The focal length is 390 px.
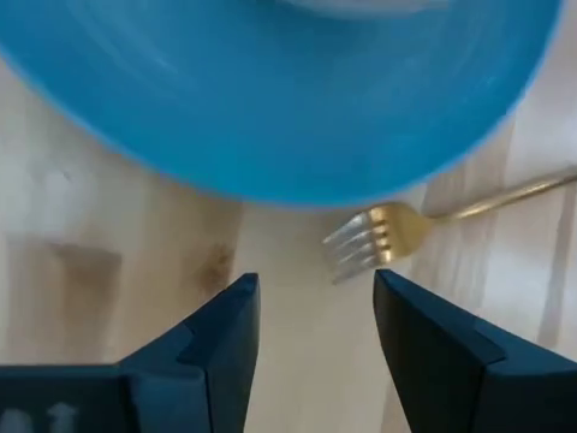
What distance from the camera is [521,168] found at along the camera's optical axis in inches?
8.32

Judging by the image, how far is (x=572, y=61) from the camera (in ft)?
0.73

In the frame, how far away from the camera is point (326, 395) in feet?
0.59

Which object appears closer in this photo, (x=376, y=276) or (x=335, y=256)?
(x=376, y=276)

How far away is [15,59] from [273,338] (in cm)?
13.7

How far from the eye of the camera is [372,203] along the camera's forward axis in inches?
7.24

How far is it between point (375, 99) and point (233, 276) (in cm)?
9.9

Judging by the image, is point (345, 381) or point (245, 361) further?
point (345, 381)

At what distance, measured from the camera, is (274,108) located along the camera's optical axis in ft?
0.53

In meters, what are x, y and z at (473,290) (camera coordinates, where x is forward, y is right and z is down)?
(0.203, 0.096, 0.038)

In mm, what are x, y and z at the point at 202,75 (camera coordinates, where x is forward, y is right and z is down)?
(153, -34, -56)

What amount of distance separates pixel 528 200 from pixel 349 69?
12.4 centimetres

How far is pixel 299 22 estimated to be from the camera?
0.17 metres

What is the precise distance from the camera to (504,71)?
17.1 centimetres

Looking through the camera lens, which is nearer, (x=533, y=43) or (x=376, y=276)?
(x=376, y=276)

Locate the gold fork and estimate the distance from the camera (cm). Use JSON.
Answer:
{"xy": [373, 231], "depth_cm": 18.3}

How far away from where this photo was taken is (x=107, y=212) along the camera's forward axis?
0.15 m

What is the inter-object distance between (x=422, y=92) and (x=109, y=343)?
169 mm
